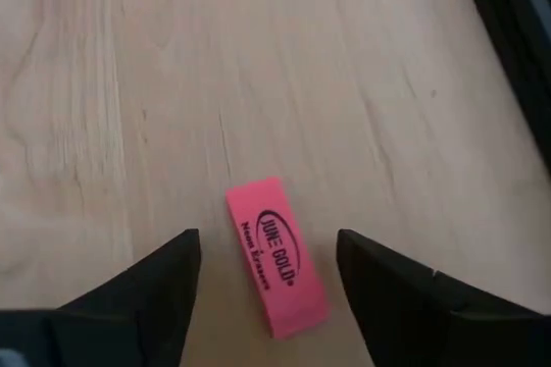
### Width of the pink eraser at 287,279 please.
19 mm

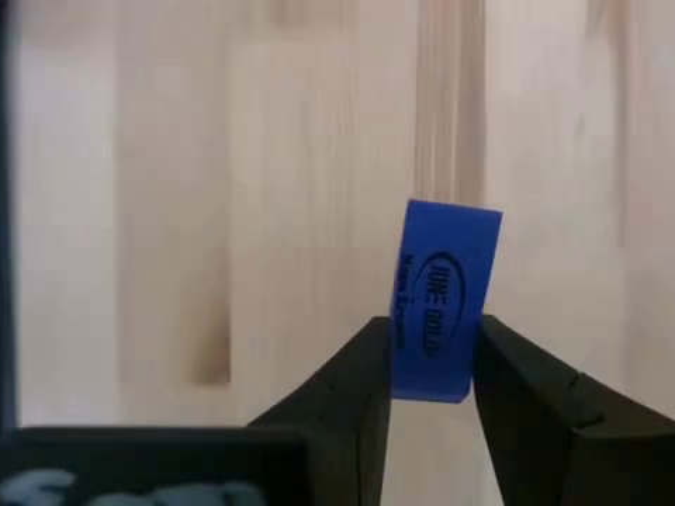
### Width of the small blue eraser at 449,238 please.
20 mm

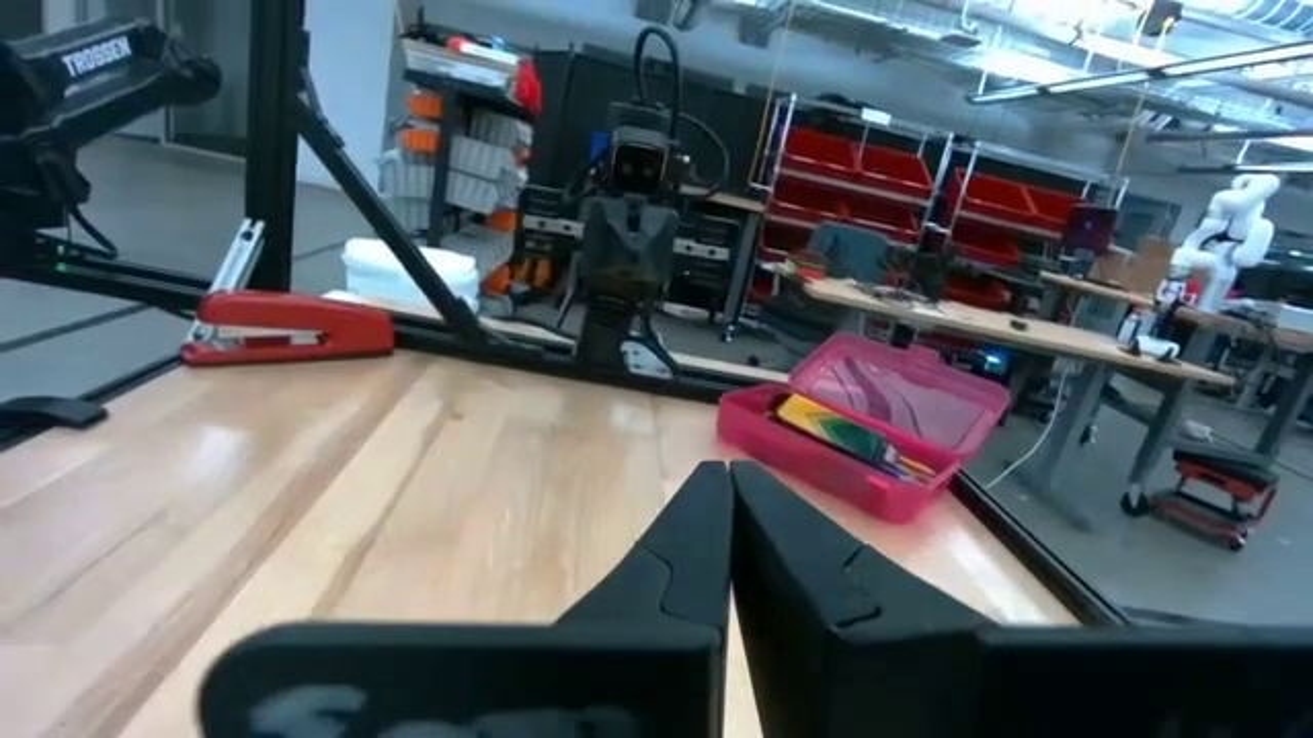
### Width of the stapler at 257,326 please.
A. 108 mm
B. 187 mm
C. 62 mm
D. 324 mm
C

